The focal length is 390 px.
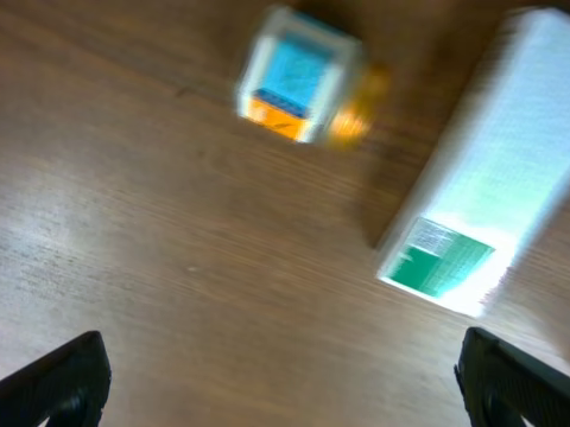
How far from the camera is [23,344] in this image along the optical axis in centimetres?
25.3

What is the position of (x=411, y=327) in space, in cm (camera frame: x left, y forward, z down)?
(-7.1, 21.6, 6.5)

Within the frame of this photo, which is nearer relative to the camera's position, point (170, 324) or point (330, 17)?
point (330, 17)

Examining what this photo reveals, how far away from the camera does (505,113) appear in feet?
0.46

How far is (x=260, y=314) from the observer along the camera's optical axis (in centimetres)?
22.3

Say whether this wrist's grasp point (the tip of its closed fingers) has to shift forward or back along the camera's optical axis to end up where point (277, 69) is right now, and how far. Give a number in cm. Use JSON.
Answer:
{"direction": "forward", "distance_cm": 3.9}

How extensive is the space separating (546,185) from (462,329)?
9.9 cm

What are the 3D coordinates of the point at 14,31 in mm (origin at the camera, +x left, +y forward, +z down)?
(126, 179, -85)

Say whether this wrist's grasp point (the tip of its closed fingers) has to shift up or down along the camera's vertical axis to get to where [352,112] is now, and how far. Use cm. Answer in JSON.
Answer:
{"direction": "up", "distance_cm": 7.3}

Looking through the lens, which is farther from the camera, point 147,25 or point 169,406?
point 169,406

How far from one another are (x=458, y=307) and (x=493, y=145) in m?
0.08

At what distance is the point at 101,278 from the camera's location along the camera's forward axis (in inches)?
8.90

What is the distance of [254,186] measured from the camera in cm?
19.5

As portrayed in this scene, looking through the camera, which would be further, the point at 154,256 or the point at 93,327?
the point at 93,327

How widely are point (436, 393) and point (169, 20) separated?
0.25 m

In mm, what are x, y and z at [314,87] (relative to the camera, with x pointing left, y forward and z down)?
(-10, 135, -44)

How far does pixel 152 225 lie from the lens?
21.0cm

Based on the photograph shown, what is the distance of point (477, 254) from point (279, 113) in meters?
0.10

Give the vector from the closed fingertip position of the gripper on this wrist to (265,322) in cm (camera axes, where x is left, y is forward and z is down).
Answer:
(1.1, 13.0, 2.9)

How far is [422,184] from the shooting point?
18.5cm

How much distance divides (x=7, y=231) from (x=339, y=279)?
191mm

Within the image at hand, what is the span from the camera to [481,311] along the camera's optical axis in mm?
207

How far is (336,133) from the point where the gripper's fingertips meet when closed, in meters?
0.09

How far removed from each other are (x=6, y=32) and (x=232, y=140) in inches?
4.57

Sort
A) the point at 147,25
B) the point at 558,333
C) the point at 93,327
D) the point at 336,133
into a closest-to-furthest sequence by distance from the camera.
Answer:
the point at 336,133 → the point at 147,25 → the point at 558,333 → the point at 93,327

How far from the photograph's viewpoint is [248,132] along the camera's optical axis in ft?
0.61

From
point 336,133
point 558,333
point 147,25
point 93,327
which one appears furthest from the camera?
point 93,327
